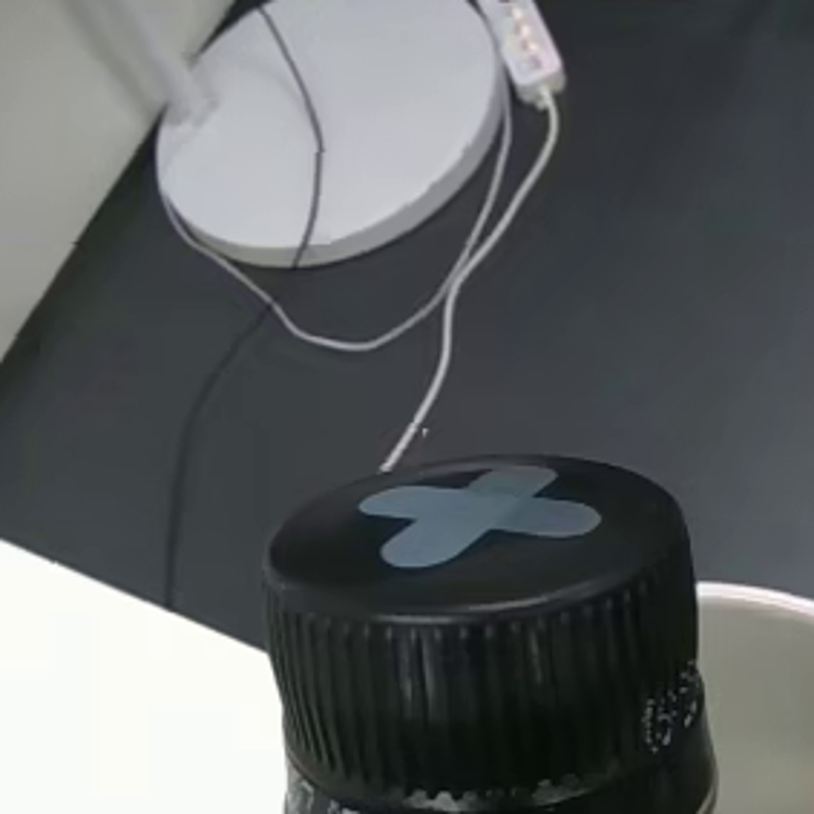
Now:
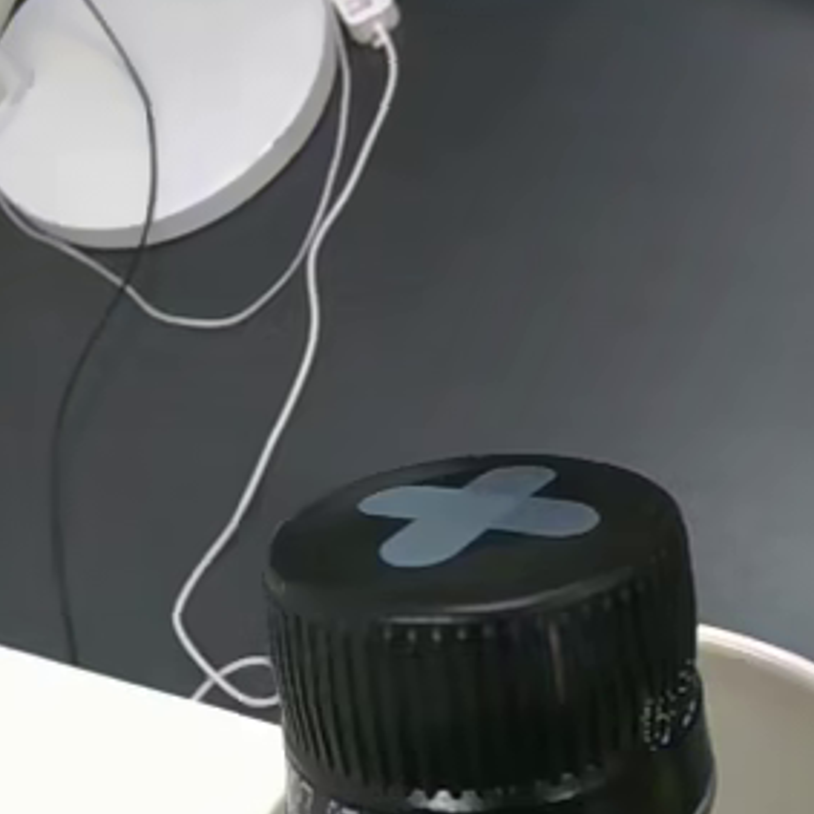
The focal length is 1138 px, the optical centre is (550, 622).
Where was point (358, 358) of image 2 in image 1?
[483, 395]
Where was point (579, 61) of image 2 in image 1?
[733, 141]
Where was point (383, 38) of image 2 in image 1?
[547, 101]
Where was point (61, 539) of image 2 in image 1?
[177, 531]
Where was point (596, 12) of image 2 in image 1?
[755, 97]
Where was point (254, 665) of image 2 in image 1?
hidden
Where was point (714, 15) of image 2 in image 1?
out of view
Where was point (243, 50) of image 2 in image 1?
[414, 97]
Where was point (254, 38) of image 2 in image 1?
[426, 88]
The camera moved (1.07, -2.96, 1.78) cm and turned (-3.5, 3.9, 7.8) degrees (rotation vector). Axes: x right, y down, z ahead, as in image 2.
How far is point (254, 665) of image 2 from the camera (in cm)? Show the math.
Match in image 1: hidden, so can't triangulate
Estimated depth ≈ 131.0 cm
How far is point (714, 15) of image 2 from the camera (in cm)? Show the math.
Match in image 1: out of view, so can't triangulate
Estimated depth ≈ 148.9 cm
